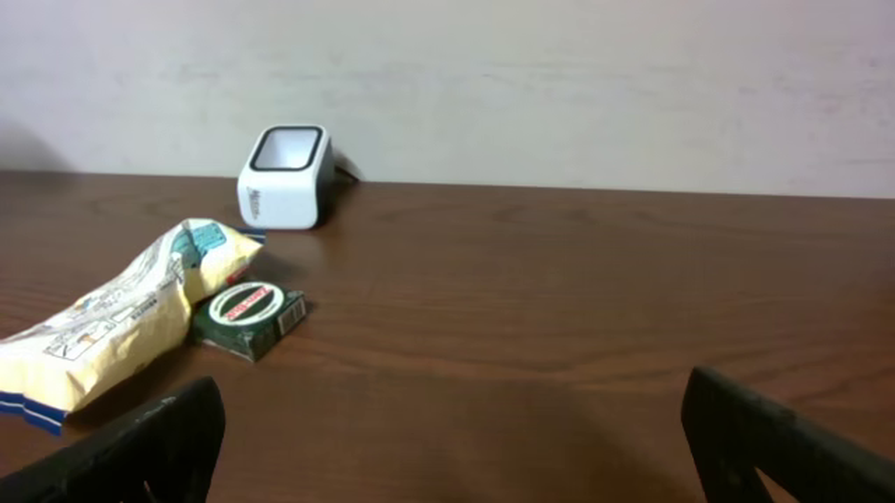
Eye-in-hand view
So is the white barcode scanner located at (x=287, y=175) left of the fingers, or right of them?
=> left
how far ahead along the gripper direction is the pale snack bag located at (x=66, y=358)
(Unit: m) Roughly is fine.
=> 0.15 m
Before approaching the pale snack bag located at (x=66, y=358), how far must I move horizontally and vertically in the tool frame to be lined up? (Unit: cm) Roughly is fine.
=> left 23 cm, then down 10 cm
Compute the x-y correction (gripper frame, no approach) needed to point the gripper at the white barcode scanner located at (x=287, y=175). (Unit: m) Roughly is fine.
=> left 0.17 m, then down 0.06 m
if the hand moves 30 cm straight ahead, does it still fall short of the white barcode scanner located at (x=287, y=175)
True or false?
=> true
